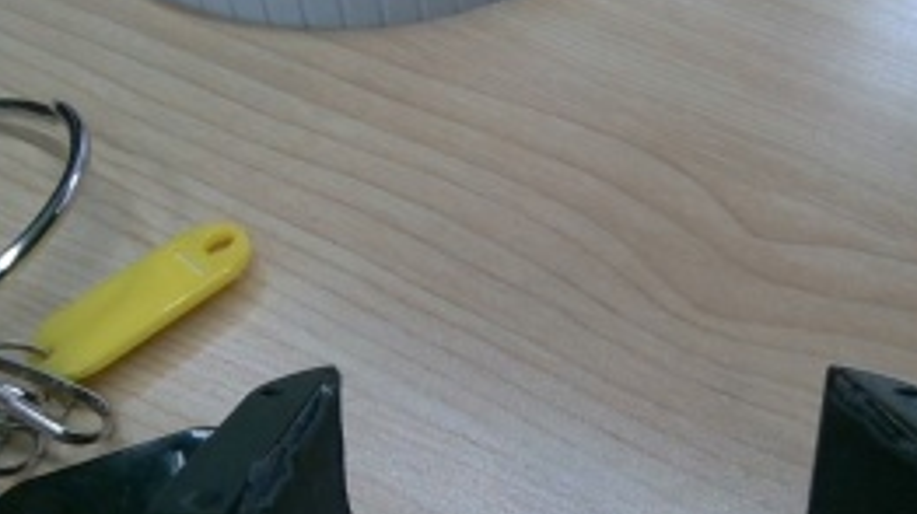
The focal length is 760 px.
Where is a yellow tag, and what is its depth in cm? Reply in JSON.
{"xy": [183, 274], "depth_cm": 15.3}
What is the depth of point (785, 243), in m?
0.167
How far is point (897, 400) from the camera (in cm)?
8.7
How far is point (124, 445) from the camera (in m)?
0.140
